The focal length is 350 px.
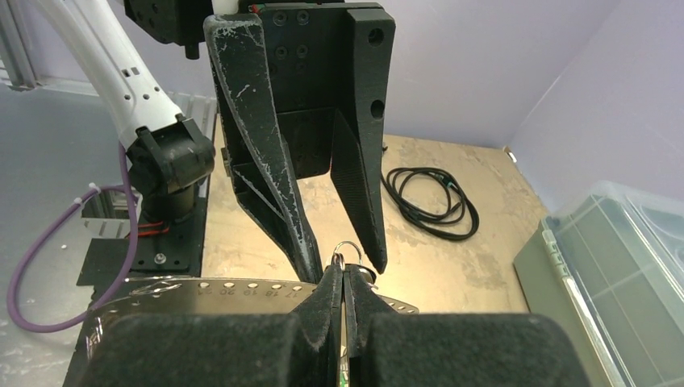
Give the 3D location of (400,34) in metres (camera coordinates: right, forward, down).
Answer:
(0.099, 0.668, -0.315)

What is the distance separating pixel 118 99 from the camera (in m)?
0.38

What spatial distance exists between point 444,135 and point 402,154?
0.18 metres

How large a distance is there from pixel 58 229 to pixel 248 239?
0.751 feet

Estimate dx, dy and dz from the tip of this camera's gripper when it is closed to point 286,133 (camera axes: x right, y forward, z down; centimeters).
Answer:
(-3.1, 4.1, -6.1)

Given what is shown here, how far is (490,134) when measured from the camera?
909 millimetres

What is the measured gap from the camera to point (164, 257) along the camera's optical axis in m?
0.44

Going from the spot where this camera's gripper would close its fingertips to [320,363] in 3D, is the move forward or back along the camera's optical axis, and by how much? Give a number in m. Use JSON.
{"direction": "back", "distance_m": 0.102}

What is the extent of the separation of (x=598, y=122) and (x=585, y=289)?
42.7 centimetres

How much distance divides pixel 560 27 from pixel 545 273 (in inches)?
20.83

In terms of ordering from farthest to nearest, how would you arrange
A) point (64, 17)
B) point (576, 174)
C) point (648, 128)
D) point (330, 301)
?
point (576, 174) → point (648, 128) → point (64, 17) → point (330, 301)

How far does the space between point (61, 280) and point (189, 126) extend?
0.23m

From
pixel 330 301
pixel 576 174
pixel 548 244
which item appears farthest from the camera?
pixel 576 174

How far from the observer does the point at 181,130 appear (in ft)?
1.33

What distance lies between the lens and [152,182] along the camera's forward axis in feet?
1.27

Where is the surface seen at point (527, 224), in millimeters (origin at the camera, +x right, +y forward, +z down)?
(375, 729, 55)

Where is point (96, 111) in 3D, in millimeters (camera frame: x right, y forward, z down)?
(-425, 583, -146)

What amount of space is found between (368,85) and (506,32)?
2.268 feet

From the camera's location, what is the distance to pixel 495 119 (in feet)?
2.88

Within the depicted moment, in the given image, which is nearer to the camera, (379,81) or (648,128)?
(379,81)

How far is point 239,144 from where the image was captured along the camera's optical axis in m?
0.18

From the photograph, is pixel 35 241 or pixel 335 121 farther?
pixel 35 241

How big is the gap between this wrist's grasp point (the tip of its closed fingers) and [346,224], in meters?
0.43

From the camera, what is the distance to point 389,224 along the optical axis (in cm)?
61.0

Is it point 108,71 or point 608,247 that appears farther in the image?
point 608,247

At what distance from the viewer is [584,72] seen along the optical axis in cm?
75.2

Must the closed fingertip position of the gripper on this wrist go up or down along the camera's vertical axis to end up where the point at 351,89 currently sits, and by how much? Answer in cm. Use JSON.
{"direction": "up", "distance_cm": 7.8}
